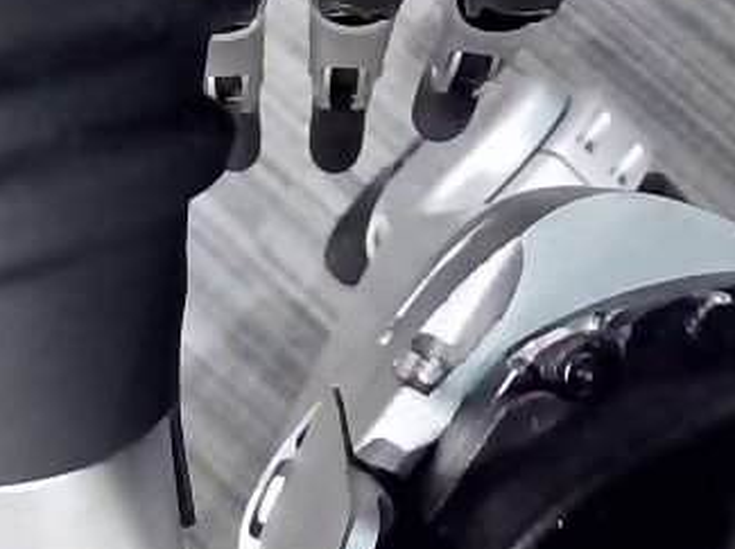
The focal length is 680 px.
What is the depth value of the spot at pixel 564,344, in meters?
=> Around 0.129 m
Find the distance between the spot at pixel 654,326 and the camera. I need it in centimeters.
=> Around 13.2 cm
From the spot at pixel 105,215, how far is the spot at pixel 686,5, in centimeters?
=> Around 62.2 cm
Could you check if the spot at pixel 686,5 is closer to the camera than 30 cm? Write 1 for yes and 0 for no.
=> 0
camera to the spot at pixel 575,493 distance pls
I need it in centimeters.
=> Around 13.2 cm
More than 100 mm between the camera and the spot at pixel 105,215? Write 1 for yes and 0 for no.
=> 0
